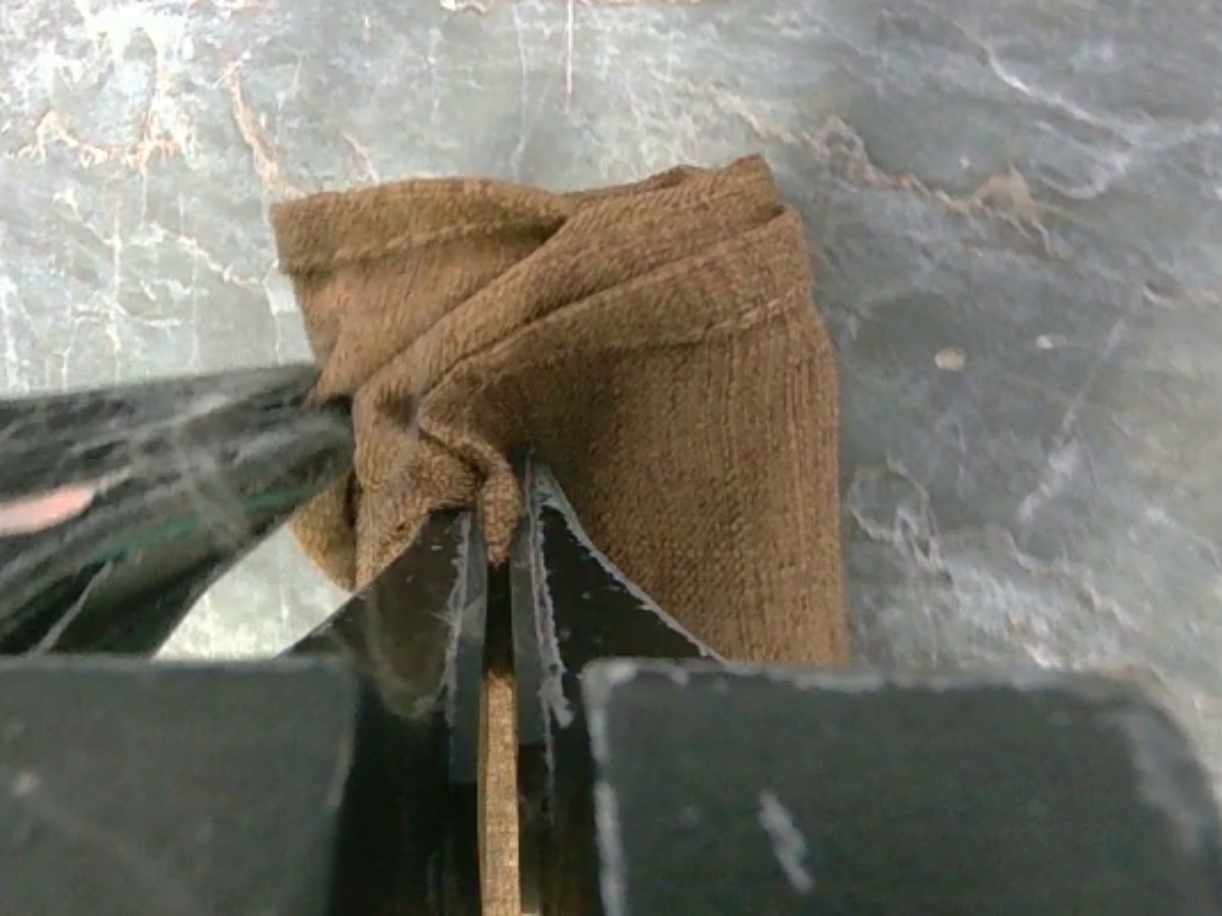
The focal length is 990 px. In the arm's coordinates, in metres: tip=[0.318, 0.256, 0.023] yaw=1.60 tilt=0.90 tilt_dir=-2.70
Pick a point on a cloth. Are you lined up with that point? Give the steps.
Cloth: at (581, 327)
Spot straight below the gripper: (503, 482)
Error right in the picture ≈ 0.018 m
Error up in the picture ≈ 0.024 m
Picture right, in the arm's axes = (cos(yaw), sin(yaw)) = (cos(1.60), sin(1.60)) = (-0.029, 1.000)
Picture up, in the arm's axes = (-sin(yaw), cos(yaw)) = (-1.000, -0.029)
Move = error right × picture right + error up × picture up = 0.018 × (-0.029, 1.000) + 0.024 × (-1.000, -0.029) = (-0.025, 0.017) m
New position = tip + move = (0.318, 0.256) + (-0.025, 0.017) = (0.293, 0.273) m
Length of the move = √((-0.025)² + 0.017²) = 0.030 m
Lined up (within 0.02 m)? 0.030 ≥ 0.02, so no
